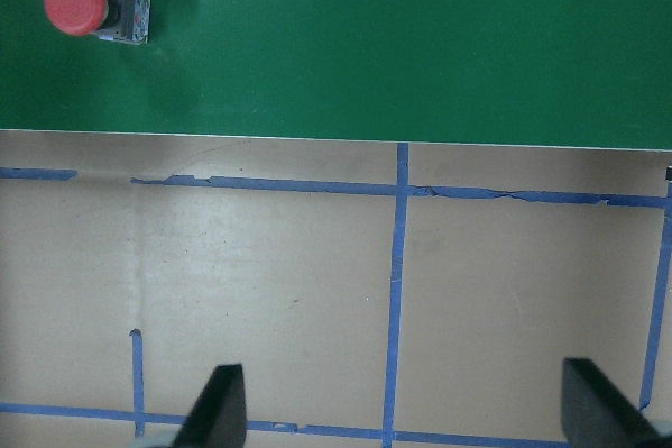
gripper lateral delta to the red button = left by 0.195 metres
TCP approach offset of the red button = 0.190 metres
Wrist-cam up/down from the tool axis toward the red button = up
